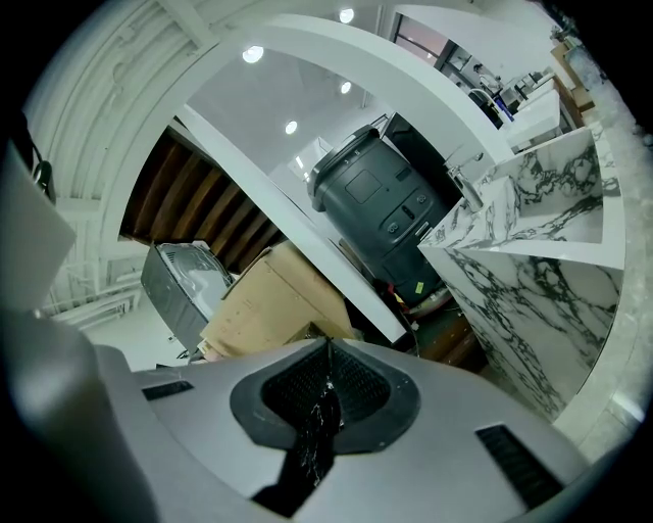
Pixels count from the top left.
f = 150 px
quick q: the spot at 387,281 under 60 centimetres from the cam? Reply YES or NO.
NO
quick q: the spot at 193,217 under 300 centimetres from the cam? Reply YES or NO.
YES
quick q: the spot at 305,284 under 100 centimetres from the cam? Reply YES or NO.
YES
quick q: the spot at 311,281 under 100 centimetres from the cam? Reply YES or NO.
YES
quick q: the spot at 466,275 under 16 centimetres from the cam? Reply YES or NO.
NO
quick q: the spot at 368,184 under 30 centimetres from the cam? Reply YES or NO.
NO
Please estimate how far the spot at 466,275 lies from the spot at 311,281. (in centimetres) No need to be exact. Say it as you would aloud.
fifty-two centimetres
